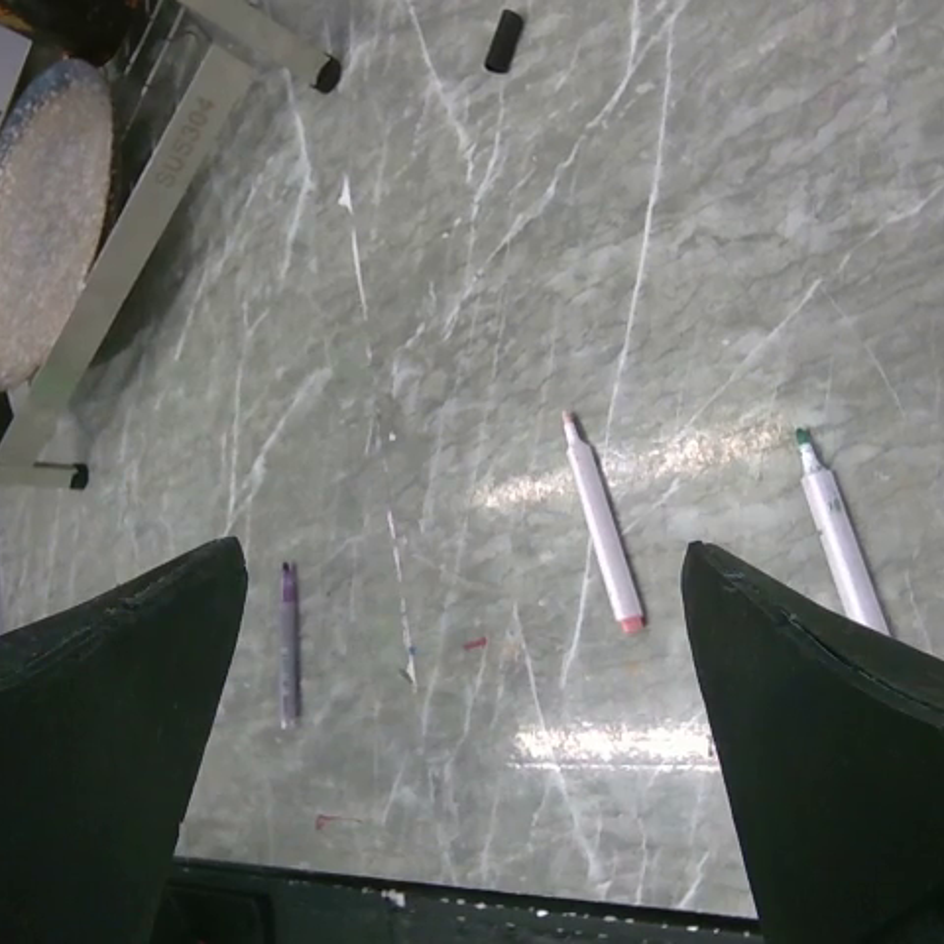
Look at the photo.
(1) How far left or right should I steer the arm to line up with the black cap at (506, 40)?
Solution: 1.3 centimetres right
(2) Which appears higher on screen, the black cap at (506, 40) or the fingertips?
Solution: the black cap at (506, 40)
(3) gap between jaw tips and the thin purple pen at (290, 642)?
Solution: 38.0 centimetres
